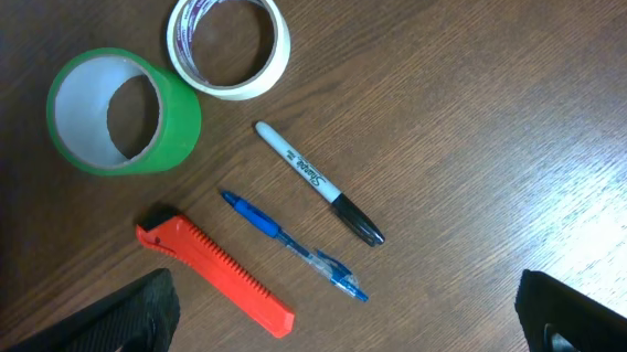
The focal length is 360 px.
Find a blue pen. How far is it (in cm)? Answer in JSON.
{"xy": [335, 272], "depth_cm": 28.5}
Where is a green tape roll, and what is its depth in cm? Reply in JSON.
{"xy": [89, 80], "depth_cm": 26.6}
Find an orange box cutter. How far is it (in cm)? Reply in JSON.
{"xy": [168, 234], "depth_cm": 28.1}
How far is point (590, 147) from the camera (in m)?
0.278
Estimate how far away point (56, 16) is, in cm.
30.2
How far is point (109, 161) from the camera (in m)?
0.271
